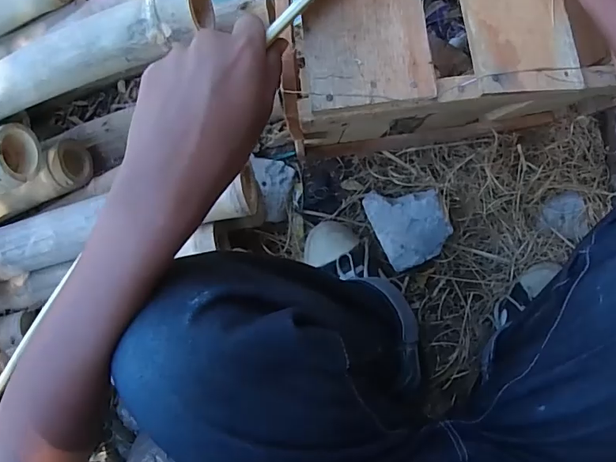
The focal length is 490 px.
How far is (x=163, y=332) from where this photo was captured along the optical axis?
0.257 meters

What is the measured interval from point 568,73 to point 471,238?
1.302 ft

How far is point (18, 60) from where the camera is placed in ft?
1.650

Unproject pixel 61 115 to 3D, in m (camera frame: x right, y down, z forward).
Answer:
(-0.489, -0.212, 0.843)

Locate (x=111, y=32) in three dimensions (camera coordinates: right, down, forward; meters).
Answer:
(-0.221, -0.209, 0.469)

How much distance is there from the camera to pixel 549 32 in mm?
310

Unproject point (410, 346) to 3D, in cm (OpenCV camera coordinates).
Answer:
(11.9, 13.8, 55.7)

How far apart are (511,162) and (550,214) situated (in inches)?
4.06

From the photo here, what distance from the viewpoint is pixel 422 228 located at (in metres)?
0.651

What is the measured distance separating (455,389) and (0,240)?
2.361 feet

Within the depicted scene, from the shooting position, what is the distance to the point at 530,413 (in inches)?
15.91

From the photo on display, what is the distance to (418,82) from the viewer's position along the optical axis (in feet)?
1.026

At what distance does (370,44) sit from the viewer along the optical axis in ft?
1.018

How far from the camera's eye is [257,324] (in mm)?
267

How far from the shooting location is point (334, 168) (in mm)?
743
